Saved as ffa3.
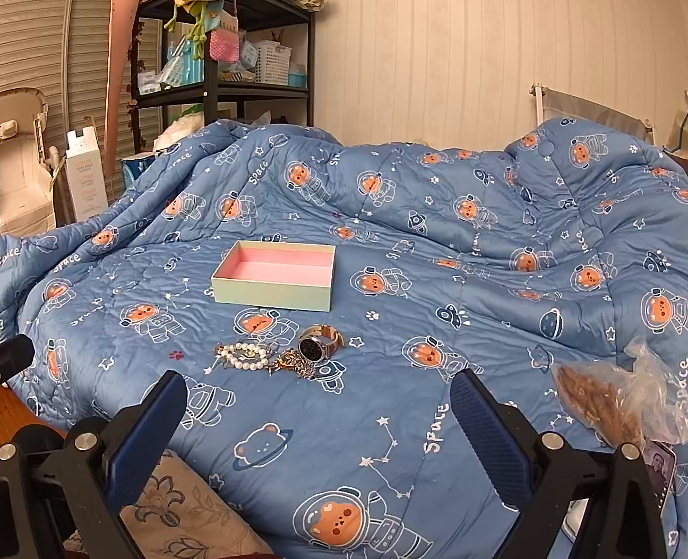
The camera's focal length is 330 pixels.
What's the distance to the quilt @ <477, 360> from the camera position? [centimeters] 44.1 cm
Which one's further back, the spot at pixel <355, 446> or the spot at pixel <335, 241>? the spot at pixel <335, 241>
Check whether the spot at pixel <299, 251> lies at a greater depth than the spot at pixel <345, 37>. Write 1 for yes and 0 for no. 0
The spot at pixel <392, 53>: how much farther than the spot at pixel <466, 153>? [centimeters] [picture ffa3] 39.1 cm
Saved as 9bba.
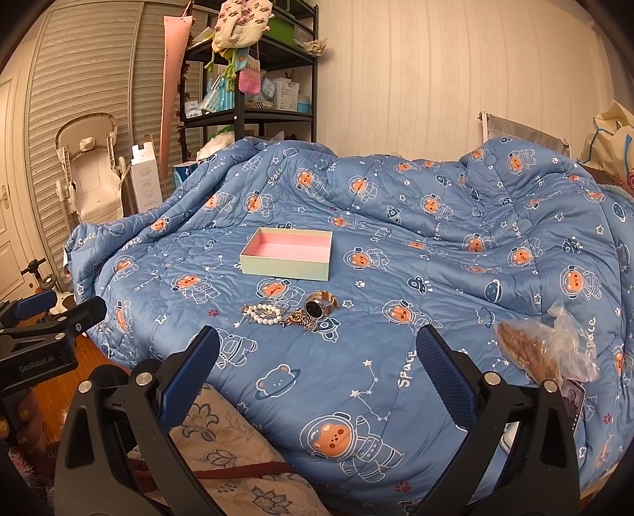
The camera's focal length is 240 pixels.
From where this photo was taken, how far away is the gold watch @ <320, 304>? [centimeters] 41.9 cm
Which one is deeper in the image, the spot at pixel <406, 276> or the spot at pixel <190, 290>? the spot at pixel <406, 276>
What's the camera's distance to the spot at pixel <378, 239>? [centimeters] 65.9 cm
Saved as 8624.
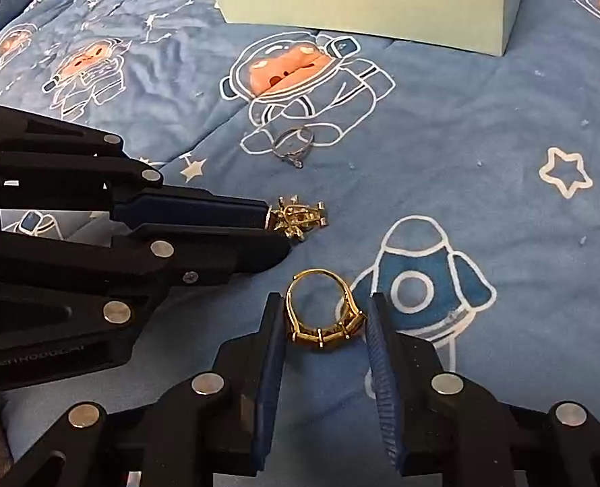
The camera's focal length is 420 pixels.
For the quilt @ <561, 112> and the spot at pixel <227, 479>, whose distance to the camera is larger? the quilt @ <561, 112>
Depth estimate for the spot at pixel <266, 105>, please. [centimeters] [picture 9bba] 107.3 cm
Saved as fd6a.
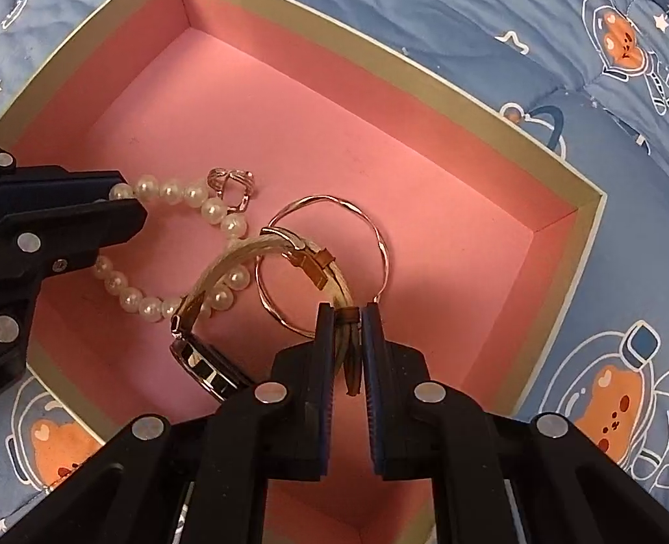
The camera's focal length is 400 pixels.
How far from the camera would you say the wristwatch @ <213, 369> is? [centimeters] 11.3 cm
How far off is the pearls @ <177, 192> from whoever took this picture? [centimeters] 14.5 cm
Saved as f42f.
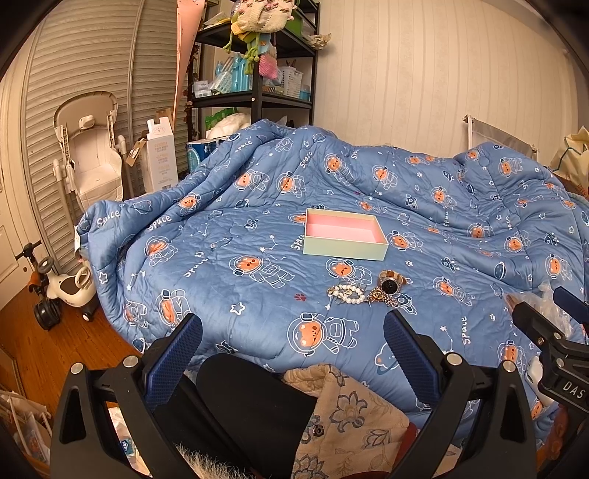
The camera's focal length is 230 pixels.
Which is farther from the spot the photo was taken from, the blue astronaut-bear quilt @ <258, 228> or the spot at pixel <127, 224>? the blue astronaut-bear quilt @ <258, 228>
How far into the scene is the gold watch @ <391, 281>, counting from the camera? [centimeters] 41.5 cm
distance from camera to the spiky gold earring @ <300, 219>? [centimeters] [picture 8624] 15.2 cm
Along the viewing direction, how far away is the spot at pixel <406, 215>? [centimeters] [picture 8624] 14.2 cm
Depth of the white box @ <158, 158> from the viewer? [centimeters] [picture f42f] 70.7 cm
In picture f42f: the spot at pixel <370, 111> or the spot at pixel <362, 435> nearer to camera the spot at pixel <362, 435>
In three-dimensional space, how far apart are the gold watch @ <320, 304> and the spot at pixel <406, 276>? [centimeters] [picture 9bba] 23.4 cm
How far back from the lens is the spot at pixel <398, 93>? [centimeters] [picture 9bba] 123.4 cm
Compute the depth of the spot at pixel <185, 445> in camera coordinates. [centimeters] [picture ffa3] 28.8 cm
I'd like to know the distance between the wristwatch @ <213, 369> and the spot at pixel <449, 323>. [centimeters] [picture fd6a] 8.8 cm
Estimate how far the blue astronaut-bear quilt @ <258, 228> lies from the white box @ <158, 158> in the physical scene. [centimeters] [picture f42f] 52.7 cm
